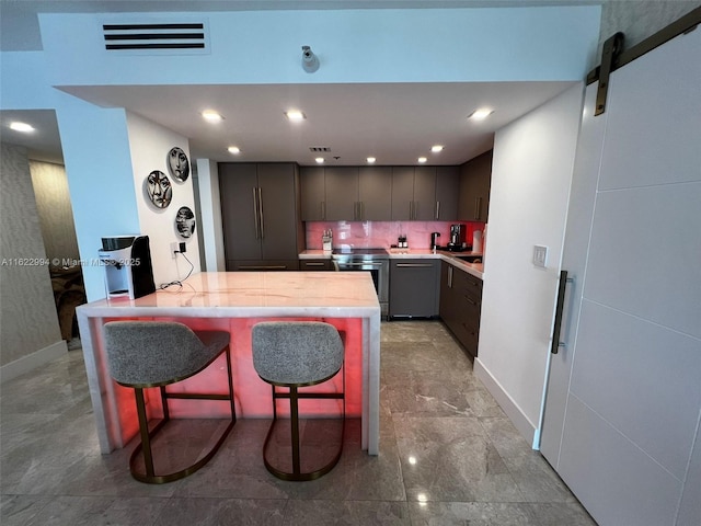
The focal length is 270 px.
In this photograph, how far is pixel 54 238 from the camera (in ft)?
10.4

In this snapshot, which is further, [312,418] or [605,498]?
[312,418]

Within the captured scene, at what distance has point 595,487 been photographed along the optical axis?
127cm

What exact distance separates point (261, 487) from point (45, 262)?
122 inches

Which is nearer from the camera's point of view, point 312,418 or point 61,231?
point 312,418

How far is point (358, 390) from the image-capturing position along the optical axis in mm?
1930

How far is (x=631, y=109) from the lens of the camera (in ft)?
3.61

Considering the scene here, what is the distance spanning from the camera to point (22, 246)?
2.53 meters

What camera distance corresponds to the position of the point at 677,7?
1.00m

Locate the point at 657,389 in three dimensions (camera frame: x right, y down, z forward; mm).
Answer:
(1148, 473, 997)

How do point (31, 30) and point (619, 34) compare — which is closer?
point (619, 34)

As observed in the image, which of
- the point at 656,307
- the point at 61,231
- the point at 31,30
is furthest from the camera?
the point at 61,231

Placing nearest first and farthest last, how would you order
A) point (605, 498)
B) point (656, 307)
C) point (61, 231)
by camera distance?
point (656, 307), point (605, 498), point (61, 231)

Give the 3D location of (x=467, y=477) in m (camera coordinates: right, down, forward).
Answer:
(0.65, 1.20, 1.49)

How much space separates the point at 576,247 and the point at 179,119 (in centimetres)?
261

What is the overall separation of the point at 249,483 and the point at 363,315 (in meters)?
1.12

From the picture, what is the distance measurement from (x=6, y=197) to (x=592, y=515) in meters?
4.79

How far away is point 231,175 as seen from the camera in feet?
11.5

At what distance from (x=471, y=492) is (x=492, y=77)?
7.07 ft

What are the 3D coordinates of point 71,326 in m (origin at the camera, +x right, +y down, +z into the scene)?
(-3.17, 0.72, 3.04)

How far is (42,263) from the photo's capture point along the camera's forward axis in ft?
8.71

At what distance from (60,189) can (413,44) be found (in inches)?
168

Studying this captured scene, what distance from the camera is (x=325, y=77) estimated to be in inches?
53.9
